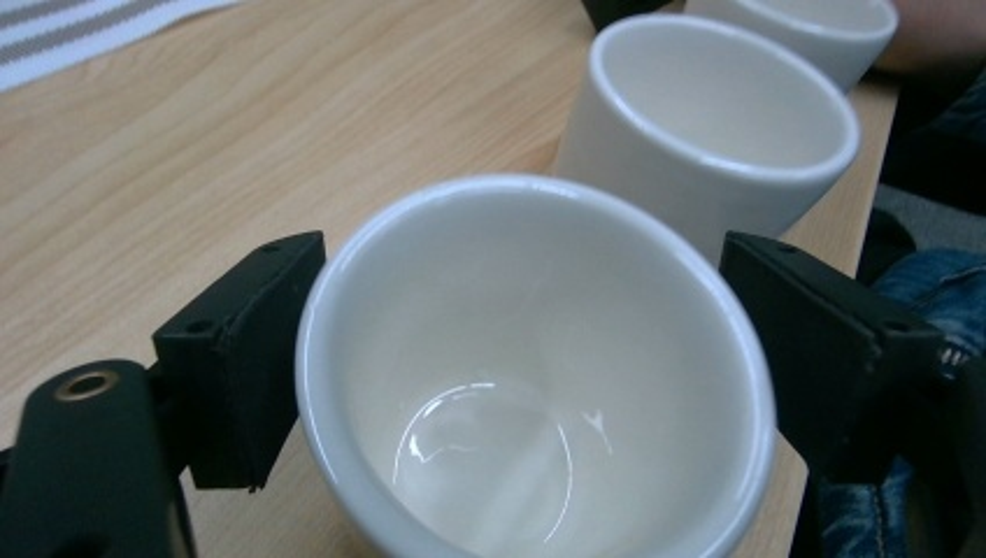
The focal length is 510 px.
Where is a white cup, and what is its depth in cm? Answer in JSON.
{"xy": [712, 129], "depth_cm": 14.0}
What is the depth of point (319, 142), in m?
0.186
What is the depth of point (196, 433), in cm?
7.1
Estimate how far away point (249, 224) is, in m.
0.159
